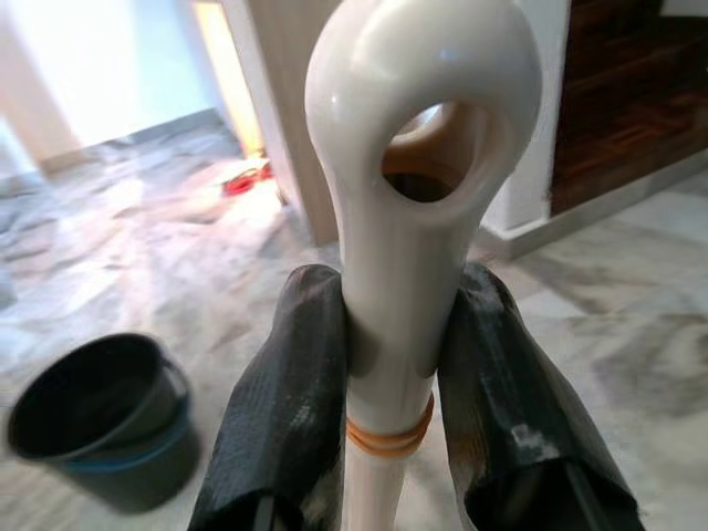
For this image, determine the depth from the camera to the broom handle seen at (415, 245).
Roughly 2.6 inches from the viewpoint.
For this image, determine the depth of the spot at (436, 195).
Roughly 2.9 inches from the viewpoint.
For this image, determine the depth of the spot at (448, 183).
Roughly 2.8 inches from the viewpoint.
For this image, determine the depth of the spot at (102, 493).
Roughly 32.5 inches from the viewpoint.
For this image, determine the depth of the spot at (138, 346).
Roughly 36.4 inches from the viewpoint.
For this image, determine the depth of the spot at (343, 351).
Roughly 2.9 inches from the viewpoint.
